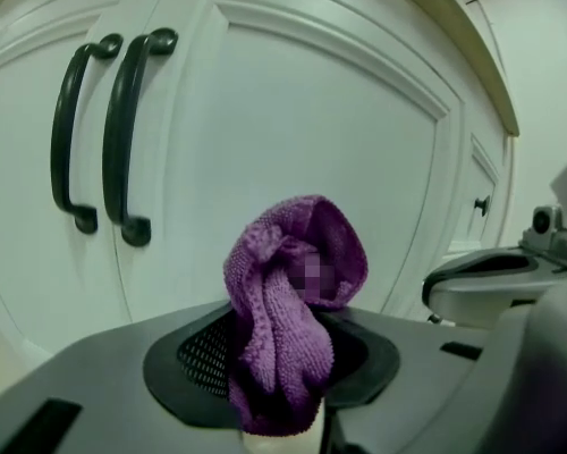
Q1. Relative to the camera, is the spot at pixel x=348, y=175 farther off than the door panel at x=279, y=125?
A1. Yep

Q2. depth of the spot at pixel x=154, y=145
Measure in inches.
A2. 2.7 inches

Q3. Work out how far the door panel at x=279, y=125 is from the spot at pixel x=363, y=134. Measure in inches.
A3. 2.3 inches

Q4. depth of the spot at pixel x=352, y=82
Measure in inches.
A4. 3.5 inches

